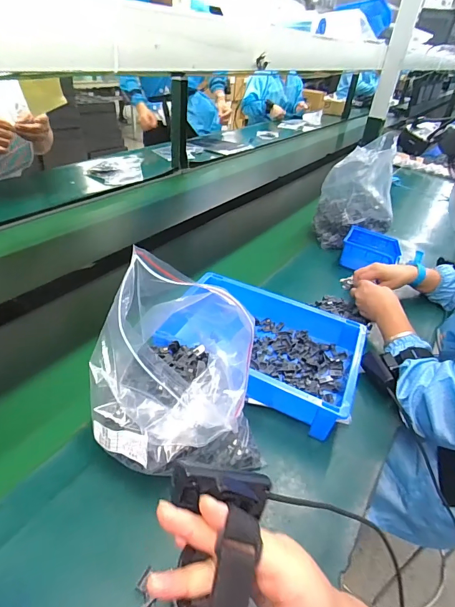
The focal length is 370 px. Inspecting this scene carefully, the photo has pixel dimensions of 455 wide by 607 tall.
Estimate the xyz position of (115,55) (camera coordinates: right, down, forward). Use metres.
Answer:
(-0.093, -0.207, 0.301)

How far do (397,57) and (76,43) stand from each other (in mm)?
916

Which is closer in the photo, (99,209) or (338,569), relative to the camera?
(338,569)

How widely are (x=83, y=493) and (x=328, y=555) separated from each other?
0.912 feet

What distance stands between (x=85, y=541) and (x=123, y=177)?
1198mm

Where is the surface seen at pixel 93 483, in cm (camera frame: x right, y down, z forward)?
(-15.4, 20.6, 42.7)

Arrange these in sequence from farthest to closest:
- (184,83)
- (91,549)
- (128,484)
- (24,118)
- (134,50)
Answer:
(184,83) > (24,118) > (128,484) > (91,549) > (134,50)

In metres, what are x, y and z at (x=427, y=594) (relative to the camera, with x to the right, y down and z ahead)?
(0.564, 0.816, 1.052)

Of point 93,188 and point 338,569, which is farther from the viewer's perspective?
point 93,188

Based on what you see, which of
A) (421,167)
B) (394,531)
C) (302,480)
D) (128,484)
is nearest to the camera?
(128,484)

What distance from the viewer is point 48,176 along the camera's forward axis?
1336mm

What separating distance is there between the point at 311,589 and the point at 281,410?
31.7cm

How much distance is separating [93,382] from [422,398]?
452mm

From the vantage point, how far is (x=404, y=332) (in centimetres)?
63.7

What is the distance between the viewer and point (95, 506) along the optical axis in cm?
40.7

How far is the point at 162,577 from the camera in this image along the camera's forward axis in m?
0.218

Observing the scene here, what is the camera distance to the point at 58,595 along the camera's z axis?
0.350 m

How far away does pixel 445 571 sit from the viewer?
107.7 cm

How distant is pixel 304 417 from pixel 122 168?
1.173 meters

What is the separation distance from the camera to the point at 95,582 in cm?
35.7

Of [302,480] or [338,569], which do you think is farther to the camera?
[302,480]

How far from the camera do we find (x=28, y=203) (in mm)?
1214

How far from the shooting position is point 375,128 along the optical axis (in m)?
0.989
